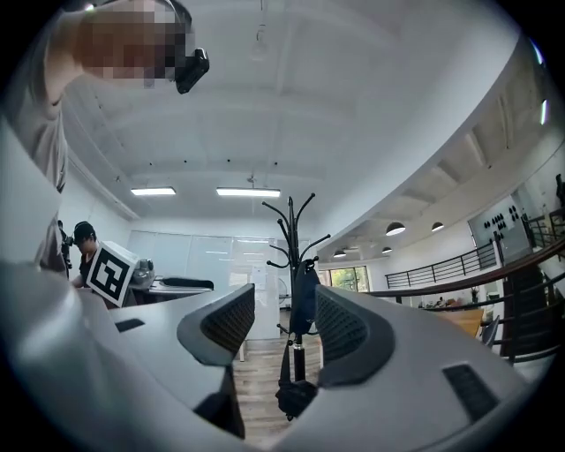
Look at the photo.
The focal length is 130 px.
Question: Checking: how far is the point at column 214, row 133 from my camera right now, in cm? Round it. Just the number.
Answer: 210

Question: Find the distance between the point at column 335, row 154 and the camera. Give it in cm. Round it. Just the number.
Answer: 261

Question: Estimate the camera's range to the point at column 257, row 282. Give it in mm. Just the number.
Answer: 2834

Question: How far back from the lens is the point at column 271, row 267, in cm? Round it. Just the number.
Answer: 302

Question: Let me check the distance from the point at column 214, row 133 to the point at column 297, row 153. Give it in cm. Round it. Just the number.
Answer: 168

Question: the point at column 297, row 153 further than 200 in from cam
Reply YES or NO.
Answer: NO.

